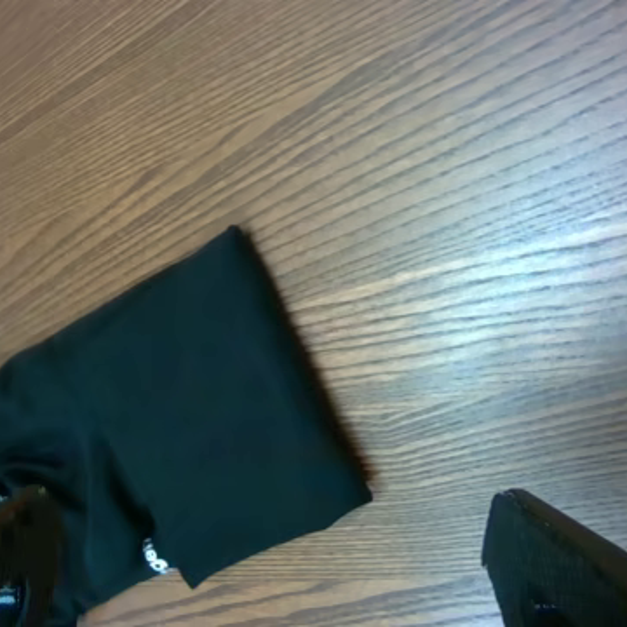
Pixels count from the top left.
Operator: How far must the arm move sideways so the gripper is aligned with the dark cloth at x=159, y=415?
Robot: Left: 7.5 centimetres.
Operator: How far away from the viewer does the dark cloth at x=159, y=415 sit?
Robot: 36.7 centimetres.
